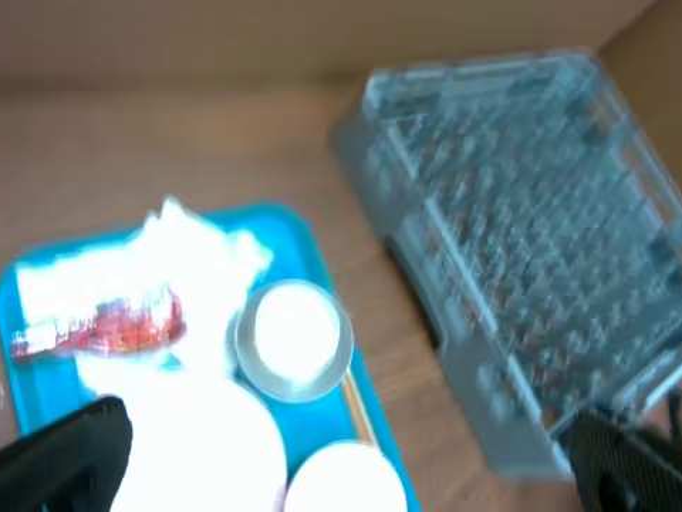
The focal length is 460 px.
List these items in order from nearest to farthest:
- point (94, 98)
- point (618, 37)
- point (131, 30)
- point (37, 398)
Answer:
point (37, 398), point (131, 30), point (94, 98), point (618, 37)

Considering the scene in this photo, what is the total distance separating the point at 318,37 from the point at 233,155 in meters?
0.176

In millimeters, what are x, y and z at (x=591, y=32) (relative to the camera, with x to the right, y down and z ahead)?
(441, -393, 792)

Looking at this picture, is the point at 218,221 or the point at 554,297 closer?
the point at 218,221

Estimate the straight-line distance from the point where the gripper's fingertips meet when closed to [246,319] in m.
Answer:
0.339

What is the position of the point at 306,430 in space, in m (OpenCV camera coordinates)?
(-0.034, 0.174, 0.461)

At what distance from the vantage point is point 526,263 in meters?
0.650

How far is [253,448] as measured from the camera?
430 millimetres

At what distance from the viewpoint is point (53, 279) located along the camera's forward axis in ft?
1.382

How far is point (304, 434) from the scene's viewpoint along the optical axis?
1.503ft

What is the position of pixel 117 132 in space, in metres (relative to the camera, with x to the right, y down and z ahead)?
(-0.244, -0.134, 0.507)

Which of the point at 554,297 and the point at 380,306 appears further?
the point at 554,297

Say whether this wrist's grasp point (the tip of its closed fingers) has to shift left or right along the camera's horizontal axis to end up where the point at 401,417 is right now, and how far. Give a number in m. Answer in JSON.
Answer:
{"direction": "right", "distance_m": 0.066}

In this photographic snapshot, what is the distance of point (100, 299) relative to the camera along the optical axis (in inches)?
16.82

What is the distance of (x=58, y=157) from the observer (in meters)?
0.473

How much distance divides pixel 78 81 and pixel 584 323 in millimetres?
705

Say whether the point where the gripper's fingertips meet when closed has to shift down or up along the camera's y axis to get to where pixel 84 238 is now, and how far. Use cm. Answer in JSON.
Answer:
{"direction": "up", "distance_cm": 5.1}

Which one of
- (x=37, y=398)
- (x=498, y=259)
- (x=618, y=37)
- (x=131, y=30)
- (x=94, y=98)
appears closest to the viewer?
(x=37, y=398)

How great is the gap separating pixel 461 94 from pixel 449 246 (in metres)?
0.285

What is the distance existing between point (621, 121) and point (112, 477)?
850 mm

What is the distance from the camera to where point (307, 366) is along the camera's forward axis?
0.400 meters

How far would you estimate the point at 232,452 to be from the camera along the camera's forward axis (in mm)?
422

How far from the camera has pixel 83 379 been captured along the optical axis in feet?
1.320

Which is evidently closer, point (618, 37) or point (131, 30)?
point (131, 30)

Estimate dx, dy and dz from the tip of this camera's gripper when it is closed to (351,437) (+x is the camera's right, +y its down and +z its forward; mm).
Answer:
(10, 153, 380)

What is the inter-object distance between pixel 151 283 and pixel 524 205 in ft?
1.731

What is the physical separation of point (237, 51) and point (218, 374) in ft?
1.170
